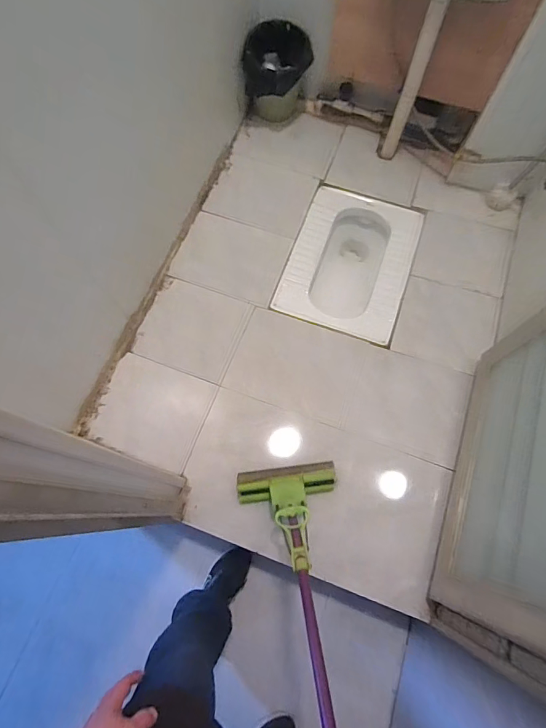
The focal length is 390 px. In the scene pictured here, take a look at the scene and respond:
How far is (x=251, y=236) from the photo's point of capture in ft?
4.771

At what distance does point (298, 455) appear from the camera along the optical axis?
116.3cm

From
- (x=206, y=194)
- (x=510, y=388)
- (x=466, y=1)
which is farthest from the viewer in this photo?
(x=206, y=194)

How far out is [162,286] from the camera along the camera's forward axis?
135.0 centimetres

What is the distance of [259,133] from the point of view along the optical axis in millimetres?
1627

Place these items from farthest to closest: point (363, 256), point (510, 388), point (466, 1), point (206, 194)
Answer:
point (363, 256) → point (206, 194) → point (466, 1) → point (510, 388)

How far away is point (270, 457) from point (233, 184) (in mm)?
1041

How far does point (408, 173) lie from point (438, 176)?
0.114 metres

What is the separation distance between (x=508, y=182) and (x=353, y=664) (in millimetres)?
1692

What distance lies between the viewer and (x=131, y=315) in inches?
49.54

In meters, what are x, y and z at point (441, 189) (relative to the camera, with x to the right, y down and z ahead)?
(0.660, -0.684, 1.540)

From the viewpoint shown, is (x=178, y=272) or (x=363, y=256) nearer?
(x=178, y=272)

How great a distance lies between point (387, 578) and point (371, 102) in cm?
161.9

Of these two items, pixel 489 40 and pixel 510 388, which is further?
pixel 489 40

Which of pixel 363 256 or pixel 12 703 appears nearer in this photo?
pixel 12 703

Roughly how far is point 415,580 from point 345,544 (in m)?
0.196

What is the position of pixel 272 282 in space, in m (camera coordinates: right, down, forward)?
(-0.003, -0.285, 1.377)

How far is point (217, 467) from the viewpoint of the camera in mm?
1148

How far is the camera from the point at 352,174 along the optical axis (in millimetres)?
1564

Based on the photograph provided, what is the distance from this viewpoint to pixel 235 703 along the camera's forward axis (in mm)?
1096

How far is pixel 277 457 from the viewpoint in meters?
1.165

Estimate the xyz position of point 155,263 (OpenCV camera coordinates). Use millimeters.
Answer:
(-390, -333, 1306)

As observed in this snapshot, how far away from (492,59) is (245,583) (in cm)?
175.9
